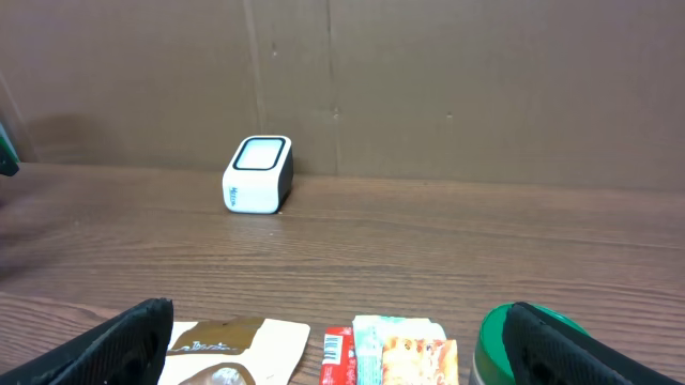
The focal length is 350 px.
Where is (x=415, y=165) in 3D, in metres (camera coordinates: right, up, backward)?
(0.134, 0.046, -0.611)

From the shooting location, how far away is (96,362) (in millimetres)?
67

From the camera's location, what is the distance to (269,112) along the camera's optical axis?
637 mm

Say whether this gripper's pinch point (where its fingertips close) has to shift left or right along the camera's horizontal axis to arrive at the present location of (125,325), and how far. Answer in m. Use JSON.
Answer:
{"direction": "left", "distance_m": 0.047}

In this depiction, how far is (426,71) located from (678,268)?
0.394 meters

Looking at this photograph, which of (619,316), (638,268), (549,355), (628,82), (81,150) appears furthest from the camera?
(81,150)

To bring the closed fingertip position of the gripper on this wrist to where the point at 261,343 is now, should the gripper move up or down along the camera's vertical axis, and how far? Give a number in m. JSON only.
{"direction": "down", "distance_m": 0.094}

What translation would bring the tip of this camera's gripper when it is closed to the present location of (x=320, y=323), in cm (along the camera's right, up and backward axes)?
(-1.8, -9.2, -23.6)

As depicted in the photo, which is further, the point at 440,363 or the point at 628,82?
the point at 628,82

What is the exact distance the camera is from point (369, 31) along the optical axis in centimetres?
53.8

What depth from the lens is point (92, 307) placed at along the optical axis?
0.365 m

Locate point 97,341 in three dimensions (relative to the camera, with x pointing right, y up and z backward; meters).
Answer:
(-0.048, -0.030, -0.068)

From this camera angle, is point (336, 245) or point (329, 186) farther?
point (329, 186)

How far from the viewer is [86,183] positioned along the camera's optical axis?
686 millimetres

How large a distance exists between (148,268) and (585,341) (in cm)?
45.6

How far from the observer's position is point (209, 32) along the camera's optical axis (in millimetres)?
601

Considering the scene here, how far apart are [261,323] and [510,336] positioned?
27.6cm

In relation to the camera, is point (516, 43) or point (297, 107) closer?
point (516, 43)

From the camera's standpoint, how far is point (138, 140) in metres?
0.738

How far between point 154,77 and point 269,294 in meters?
0.524

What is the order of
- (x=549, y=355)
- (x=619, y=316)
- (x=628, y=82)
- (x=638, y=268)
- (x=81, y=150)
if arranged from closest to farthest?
(x=549, y=355) → (x=619, y=316) → (x=638, y=268) → (x=628, y=82) → (x=81, y=150)

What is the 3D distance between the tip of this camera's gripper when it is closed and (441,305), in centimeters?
27.9

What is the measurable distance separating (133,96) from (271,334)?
0.616 metres

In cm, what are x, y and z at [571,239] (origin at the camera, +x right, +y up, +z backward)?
(29.1, -6.0, -43.2)

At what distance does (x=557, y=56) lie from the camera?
0.493 m

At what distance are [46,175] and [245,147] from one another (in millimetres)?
501

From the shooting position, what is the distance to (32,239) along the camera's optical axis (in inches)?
19.71
